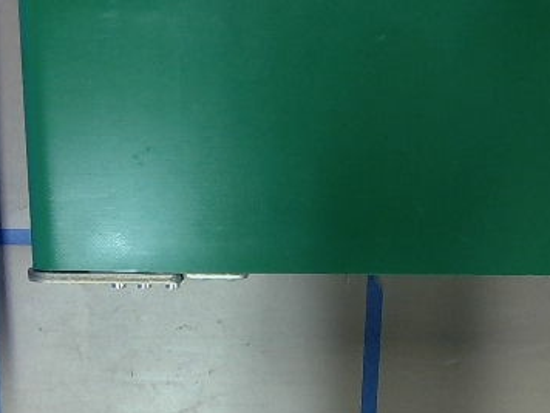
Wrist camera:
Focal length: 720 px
Question: Depth of the spot at pixel (108,211) from the viewer? Tell me briefly.
Answer: Maybe 368mm.

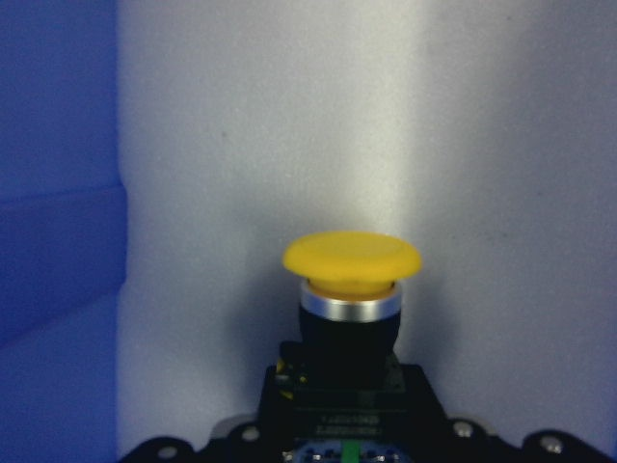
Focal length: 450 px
Question: Depth of the spot at pixel (547,72) from the viewer? Tell me briefly.
Answer: Maybe 139mm.

